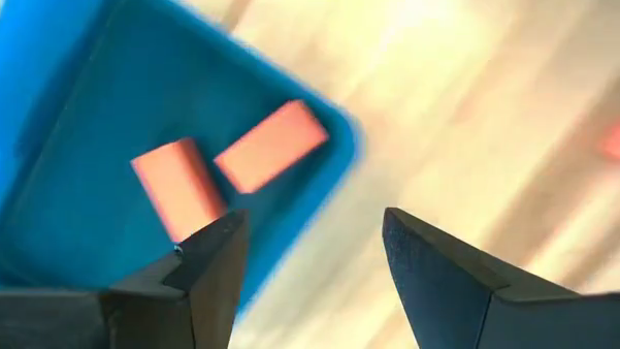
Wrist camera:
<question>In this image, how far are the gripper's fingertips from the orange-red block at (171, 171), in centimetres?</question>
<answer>13.0</answer>
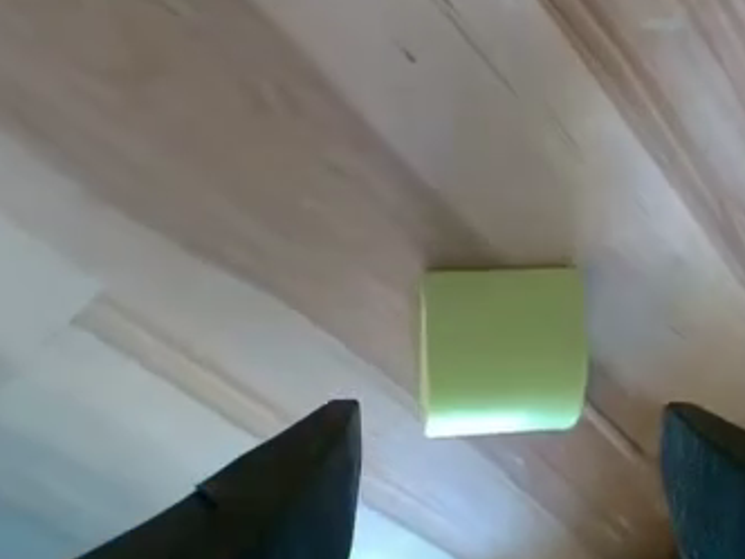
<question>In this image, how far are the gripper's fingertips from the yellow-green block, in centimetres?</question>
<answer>2.8</answer>
